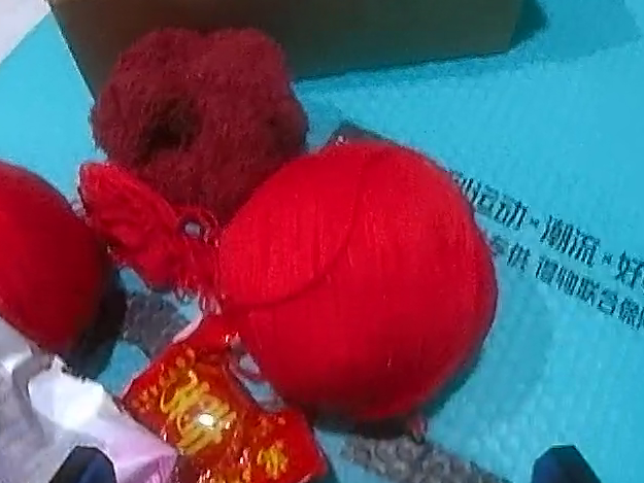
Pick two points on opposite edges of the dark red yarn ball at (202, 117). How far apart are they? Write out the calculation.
Physical span ≈ 8.2 cm
Opposite edges: (156, 189), (259, 31)
Apparent span = √((259 − 156)² + (189 − 31)²) = 189 px
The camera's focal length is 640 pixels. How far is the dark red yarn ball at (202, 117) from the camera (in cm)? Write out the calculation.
Depth = focal length × physical span ÷ apparent span = 640 × 8.2 ÷ 189 = 27.8 cm
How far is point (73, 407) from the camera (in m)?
0.217
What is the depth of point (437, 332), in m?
0.193
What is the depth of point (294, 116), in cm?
25.5
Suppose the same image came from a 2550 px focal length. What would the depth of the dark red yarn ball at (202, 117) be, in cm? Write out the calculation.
Depth = focal length × physical span ÷ apparent span = 2550 × 8.2 ÷ 189 = 110.6 cm
